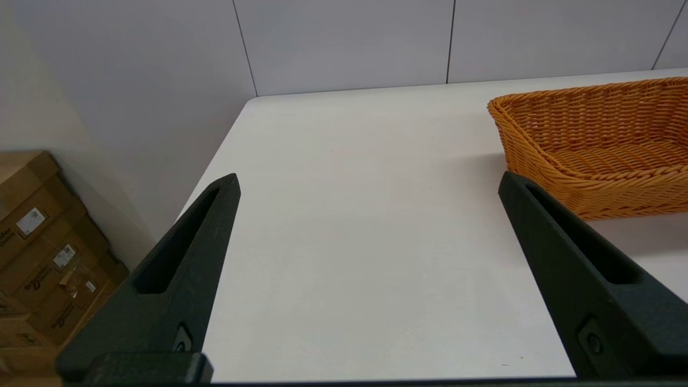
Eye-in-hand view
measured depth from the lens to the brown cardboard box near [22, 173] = 808 mm
